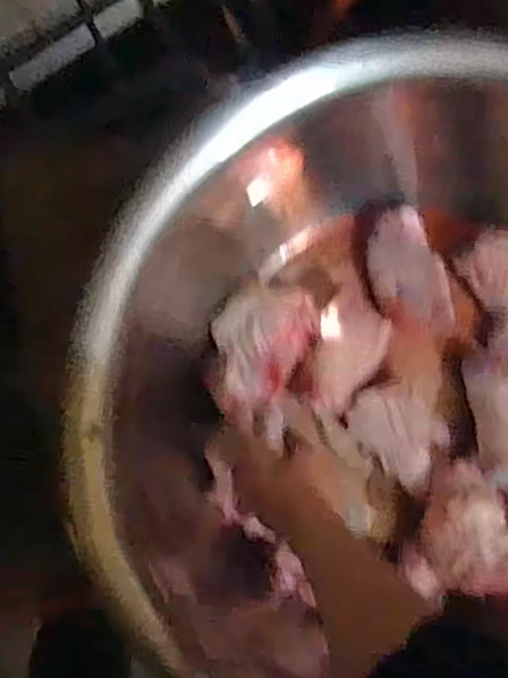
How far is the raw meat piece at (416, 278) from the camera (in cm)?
66.5
